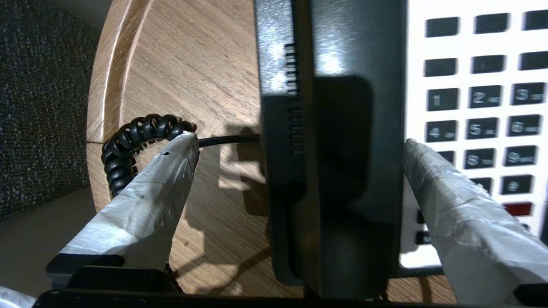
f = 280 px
Distance of point column 354, row 52 relative to point column 510, row 170? (in centimeters) Leave out the unit.

10.5

What distance is point column 234, row 231 from the camera at? (in centimeters) Leave out the unit.

18.6

How far back from the lens is point column 65, row 104? (in centimeters) Leave out the unit.

34.1

From the camera, how far is point column 354, row 52? (in centimeters) Leave out the unit.

10.0

Compute the depth of point column 315, row 274 in camera coordinates. (in centimeters) Leave out the unit.

12.0

How far back from point column 515, row 157 is point column 52, row 101 along the optical axis? (in centimeters) Leave out the unit.

18.6

What's the depth of point column 510, row 170 in this frame? (in centimeters) Leave out the unit.

13.7

What is the Euclidean distance between point column 515, row 157 and point column 52, row 101? (in centimeters) Leave out the unit.

42.6

